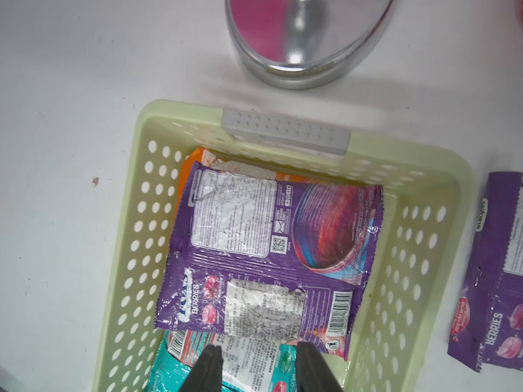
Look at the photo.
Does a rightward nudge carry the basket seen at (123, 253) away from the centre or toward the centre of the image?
Toward the centre

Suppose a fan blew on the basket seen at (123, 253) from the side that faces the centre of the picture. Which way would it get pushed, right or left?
Left

